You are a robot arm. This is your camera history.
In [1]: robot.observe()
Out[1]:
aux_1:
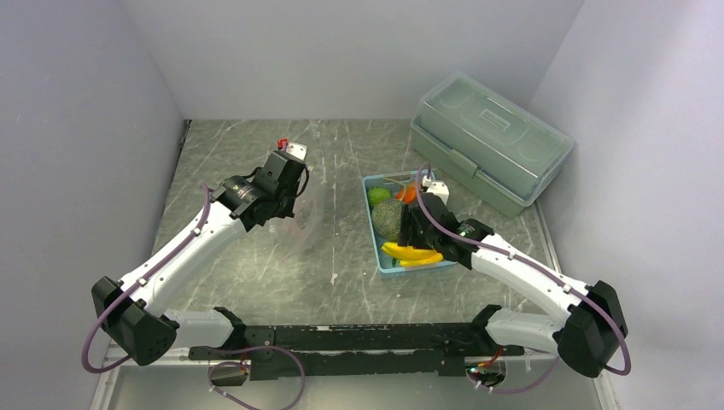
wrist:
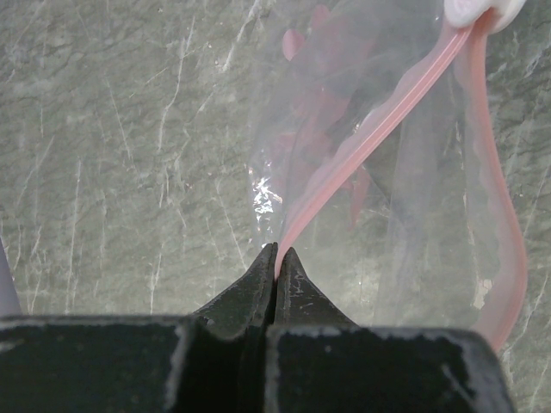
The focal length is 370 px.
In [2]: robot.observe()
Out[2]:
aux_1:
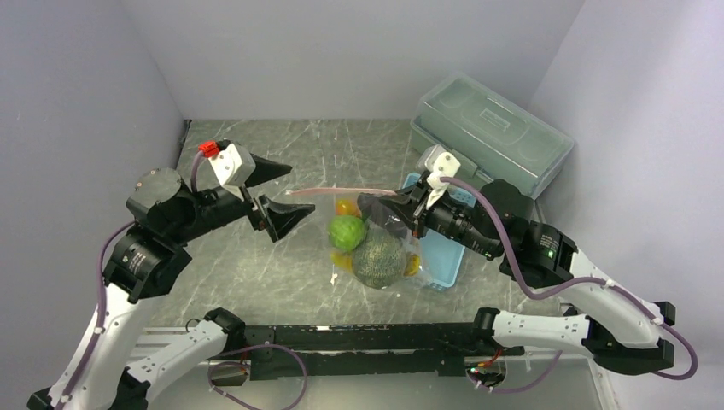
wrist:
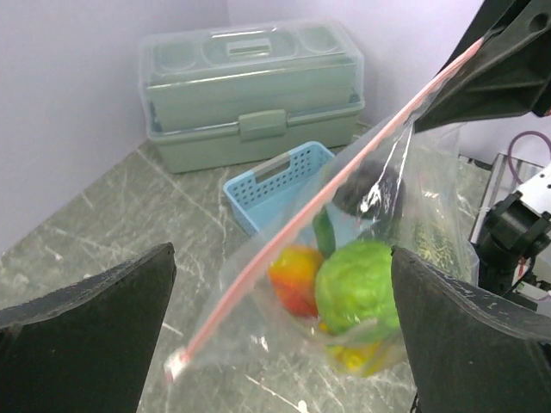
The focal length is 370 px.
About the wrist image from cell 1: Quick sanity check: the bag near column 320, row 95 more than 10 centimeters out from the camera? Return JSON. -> {"estimate": true}
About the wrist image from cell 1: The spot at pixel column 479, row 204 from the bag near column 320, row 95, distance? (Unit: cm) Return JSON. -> {"estimate_cm": 16.7}
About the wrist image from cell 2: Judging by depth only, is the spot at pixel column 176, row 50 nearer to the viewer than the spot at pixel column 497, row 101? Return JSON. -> {"estimate": false}
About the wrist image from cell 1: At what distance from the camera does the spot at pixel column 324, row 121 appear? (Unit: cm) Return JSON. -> {"estimate_cm": 32.7}
